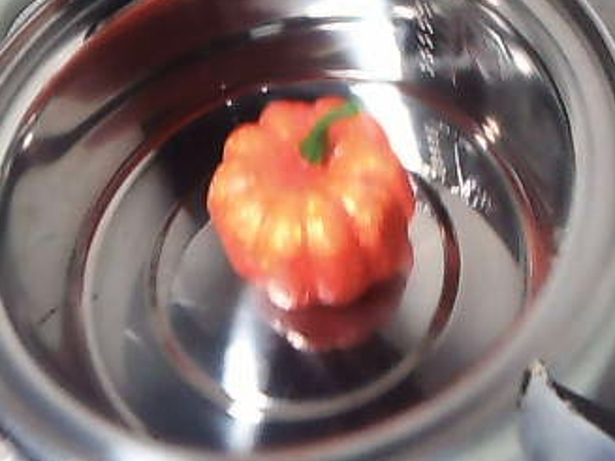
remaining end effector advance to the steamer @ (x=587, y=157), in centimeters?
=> 13.6 cm
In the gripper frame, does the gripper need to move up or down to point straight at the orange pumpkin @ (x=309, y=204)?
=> Down
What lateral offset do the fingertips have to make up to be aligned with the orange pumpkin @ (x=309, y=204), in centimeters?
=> Right 3.1 cm
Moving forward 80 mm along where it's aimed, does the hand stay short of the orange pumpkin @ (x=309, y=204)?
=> Yes
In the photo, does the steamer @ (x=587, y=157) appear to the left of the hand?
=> No
